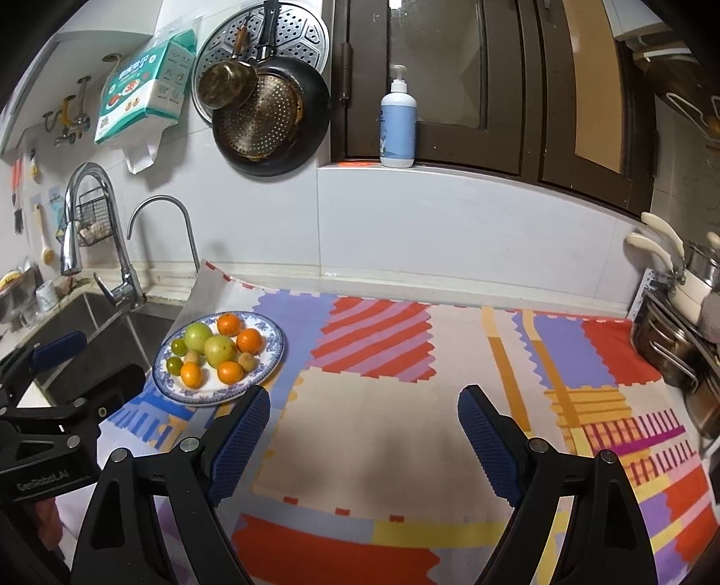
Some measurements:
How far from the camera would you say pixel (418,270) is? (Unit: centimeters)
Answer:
50.2 cm
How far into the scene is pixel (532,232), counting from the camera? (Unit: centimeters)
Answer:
42.3 cm
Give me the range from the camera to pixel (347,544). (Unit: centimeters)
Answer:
17.9 cm
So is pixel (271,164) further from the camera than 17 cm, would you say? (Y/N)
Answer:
Y
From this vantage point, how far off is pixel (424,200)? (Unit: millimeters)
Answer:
432 mm
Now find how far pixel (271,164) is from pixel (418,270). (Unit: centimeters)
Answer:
32.5 cm
